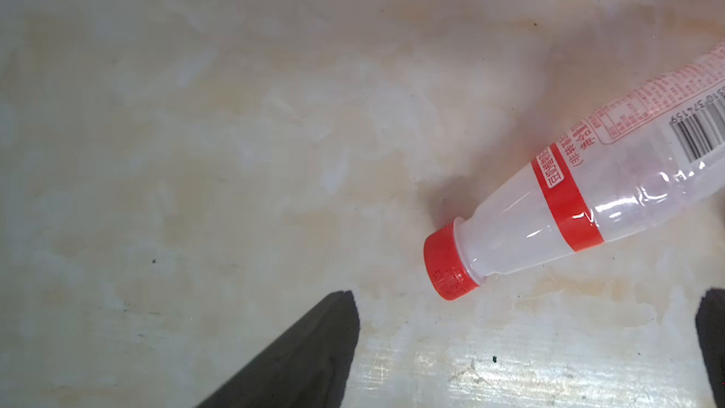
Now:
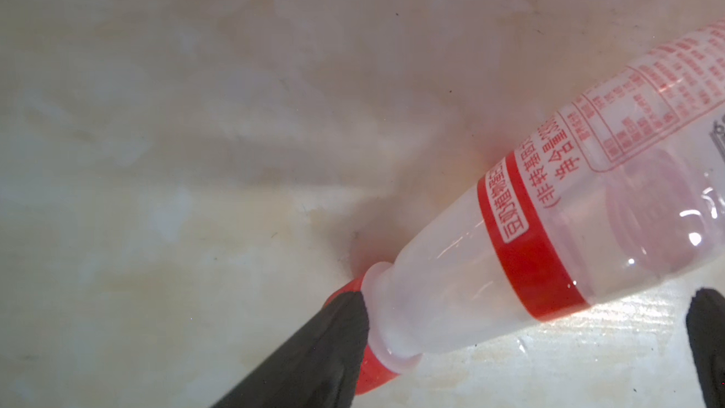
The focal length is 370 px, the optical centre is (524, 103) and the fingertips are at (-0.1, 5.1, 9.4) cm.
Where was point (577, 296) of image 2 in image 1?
[596, 231]
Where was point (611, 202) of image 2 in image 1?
[613, 163]
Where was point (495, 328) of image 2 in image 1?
[542, 255]
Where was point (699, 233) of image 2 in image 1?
[666, 188]
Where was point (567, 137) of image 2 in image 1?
[587, 127]
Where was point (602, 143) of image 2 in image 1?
[608, 129]
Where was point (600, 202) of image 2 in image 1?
[607, 163]
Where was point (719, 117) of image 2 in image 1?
[674, 114]
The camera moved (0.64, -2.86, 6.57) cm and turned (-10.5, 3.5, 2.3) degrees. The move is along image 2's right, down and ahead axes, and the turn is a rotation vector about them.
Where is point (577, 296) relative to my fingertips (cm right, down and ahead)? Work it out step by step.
Match in image 1: (596, 231)
Lens distortion: small
Corrected for the turn = (596, 231) rotated by (10.5, -3.5, -2.3) degrees = (574, 156)
Disparity in y = 156 - 296 = -140 px
Pixels from centre = 156 - 103 = 53 px
Depth = (focal length * move down - pixels from centre * move ahead) / disparity = (370 * (-2.86) - 53 * 6.57) / (-140) = (-1058.2 - 348.21) / (-140) = -1406.41 / (-140) = 10.0 cm
Right of the camera: about 1.4 cm
Down from the camera: about 4.9 cm
Offset = (right, down, depth) - fingertips = (1.4, 4.9, 10.0) - (-0.1, 5.1, 9.4) = (1.5, -0.2, 0.6) cm
Would closing now pinch that exact spot? maybe
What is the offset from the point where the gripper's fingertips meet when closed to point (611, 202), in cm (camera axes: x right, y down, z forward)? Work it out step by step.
Match in image 1: (613, 163)
Lens distortion: small
Corrected for the turn = (613, 163) rotated by (10.5, -3.5, -2.3) degrees = (589, 91)
Disparity in y = 91 - 202 = -111 px
Pixels from centre = 91 - 103 = -12 px
Depth = (focal length * move down - pixels from centre * move ahead) / disparity = (370 * (-2.86) - (-12) * 6.57) / (-111) = (-1058.2 - (-78.84)) / (-111) = -979.36 / (-111) = 8.8 cm
Right of the camera: about 2.1 cm
Down from the camera: about 2.2 cm
Offset = (right, down, depth) - fingertips = (2.1, 2.2, 8.8) - (-0.1, 5.1, 9.4) = (2.2, -2.9, -0.6) cm
Would closing now pinch that exact spot? no
